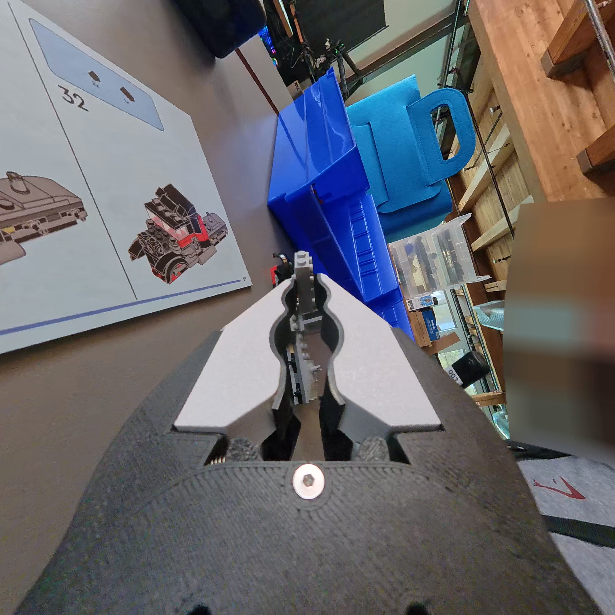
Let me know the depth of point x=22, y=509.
Approx. 65 mm.

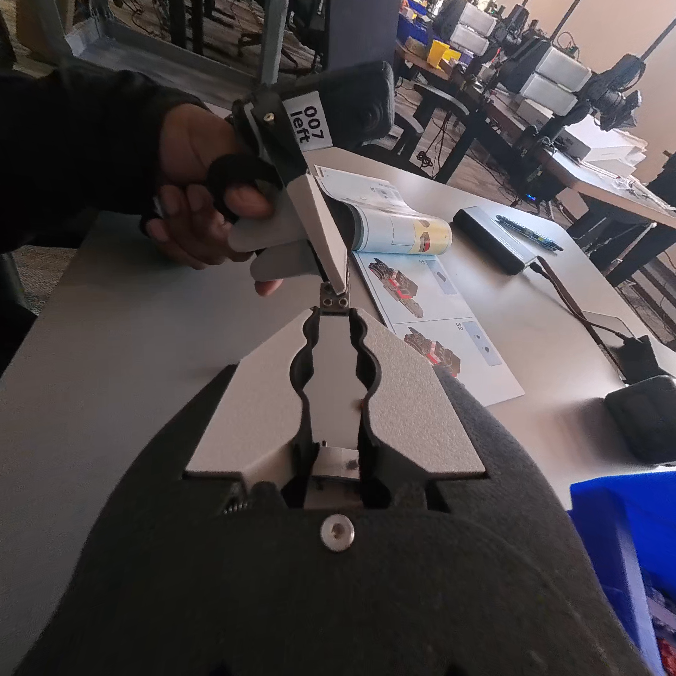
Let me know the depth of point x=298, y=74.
Approx. 2879 mm.

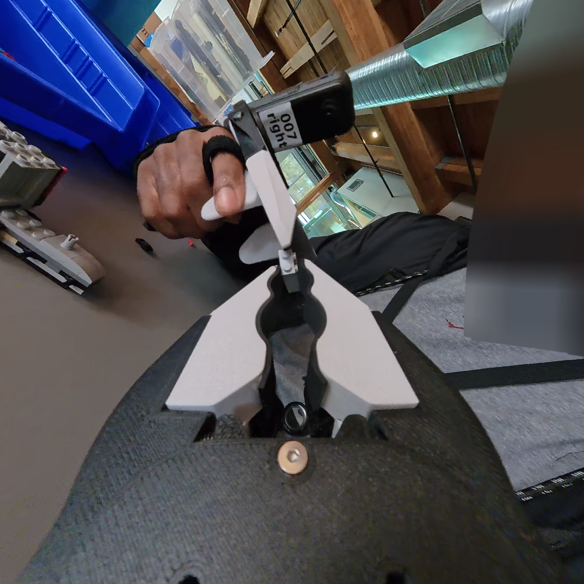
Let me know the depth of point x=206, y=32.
Approx. 1293 mm.

